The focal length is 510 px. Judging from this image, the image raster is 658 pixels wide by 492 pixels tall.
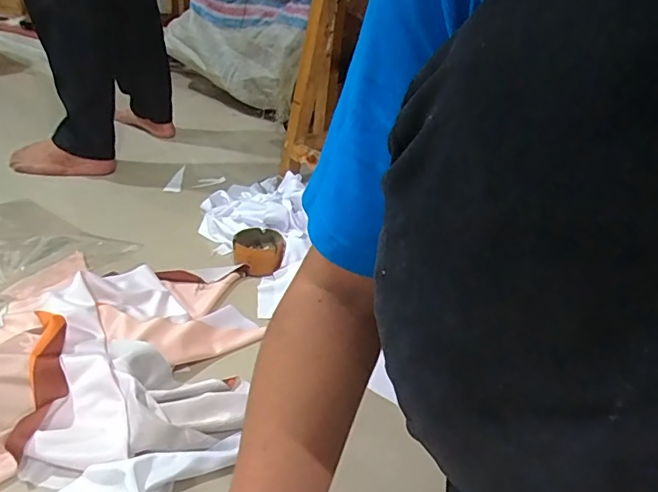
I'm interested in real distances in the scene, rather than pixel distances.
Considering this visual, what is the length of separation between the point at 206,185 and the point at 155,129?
1.066 ft

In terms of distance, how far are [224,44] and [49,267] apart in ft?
3.70

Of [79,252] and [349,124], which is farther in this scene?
[79,252]

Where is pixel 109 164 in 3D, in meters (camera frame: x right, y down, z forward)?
(-0.473, -0.176, 1.095)

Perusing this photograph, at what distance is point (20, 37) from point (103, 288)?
1689 millimetres

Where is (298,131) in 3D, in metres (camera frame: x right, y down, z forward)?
(-0.063, -0.235, 1.037)

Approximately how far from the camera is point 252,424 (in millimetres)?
341

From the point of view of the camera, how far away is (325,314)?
1.210 feet

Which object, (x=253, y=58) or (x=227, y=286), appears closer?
(x=227, y=286)

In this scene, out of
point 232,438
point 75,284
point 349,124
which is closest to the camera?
point 349,124

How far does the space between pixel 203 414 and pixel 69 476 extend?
0.444 feet

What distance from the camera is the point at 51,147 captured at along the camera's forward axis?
1.05 metres

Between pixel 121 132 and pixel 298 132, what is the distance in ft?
1.76

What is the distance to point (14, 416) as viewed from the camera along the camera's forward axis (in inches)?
20.25

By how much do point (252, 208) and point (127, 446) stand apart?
50.1cm

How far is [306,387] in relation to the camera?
0.35 metres

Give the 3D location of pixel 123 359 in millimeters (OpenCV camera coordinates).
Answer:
(-229, 127, 566)

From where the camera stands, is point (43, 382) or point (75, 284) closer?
point (43, 382)

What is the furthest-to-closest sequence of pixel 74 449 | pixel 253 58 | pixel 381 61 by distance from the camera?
pixel 253 58
pixel 74 449
pixel 381 61

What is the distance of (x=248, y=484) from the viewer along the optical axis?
1.045 feet

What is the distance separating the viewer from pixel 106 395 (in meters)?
0.54

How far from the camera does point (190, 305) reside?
2.377 feet

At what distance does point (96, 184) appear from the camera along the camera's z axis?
1.03 m
